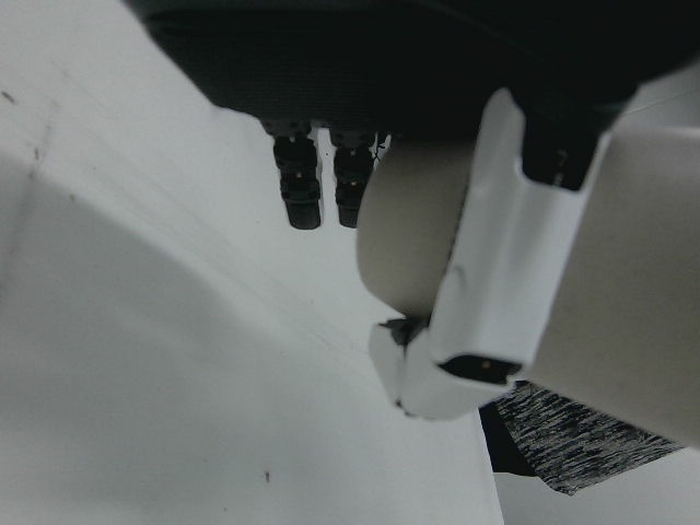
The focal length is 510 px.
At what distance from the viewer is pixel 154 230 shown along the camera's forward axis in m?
0.312

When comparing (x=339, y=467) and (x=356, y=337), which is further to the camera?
(x=356, y=337)

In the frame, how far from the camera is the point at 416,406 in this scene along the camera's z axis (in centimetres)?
9.7

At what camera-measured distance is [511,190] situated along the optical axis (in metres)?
0.073

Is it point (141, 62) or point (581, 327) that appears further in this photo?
point (141, 62)

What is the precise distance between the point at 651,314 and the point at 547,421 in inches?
58.35

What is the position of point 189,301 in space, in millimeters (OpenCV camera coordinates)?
(-104, 26, 324)

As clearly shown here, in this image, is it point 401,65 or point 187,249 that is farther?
point 187,249

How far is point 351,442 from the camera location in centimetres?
48.5

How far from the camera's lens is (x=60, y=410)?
0.219 metres

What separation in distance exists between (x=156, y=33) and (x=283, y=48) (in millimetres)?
19

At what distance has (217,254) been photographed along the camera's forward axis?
0.369m

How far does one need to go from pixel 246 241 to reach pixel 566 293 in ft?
1.151

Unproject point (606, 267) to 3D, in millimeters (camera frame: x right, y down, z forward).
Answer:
(42, 1, 84)

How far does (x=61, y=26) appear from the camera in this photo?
0.946ft

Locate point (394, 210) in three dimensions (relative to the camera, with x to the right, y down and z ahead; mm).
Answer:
(9, -11, 107)

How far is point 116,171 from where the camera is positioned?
0.295 m

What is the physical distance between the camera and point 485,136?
77 mm

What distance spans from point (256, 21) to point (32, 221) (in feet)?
0.689

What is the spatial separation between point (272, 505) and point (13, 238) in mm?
233

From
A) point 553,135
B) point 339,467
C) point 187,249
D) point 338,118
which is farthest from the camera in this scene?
point 339,467

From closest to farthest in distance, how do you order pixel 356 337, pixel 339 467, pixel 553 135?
pixel 553 135, pixel 339 467, pixel 356 337
